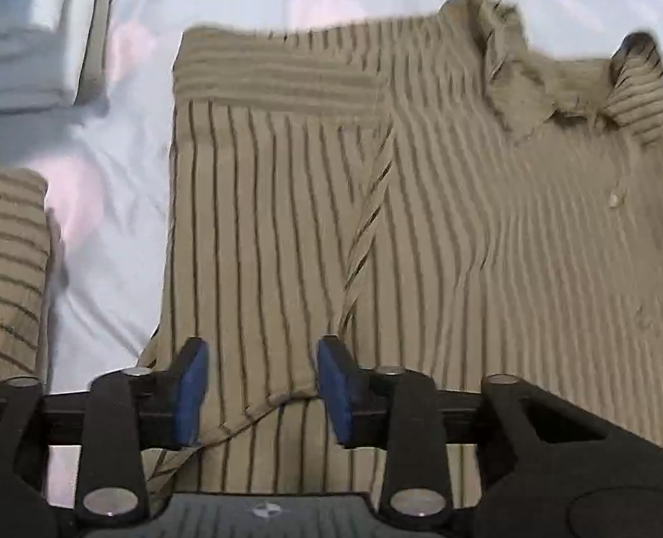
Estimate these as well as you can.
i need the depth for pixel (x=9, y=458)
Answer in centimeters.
About 6.5 cm.
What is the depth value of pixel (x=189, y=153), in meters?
Pixel (x=189, y=153) sits about 0.266 m away.
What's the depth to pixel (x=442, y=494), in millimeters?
Somewhere near 67 mm.
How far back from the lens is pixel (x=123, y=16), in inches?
Maybe 13.2 in.
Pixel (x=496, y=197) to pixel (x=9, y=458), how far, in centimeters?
About 29.7 cm apart.
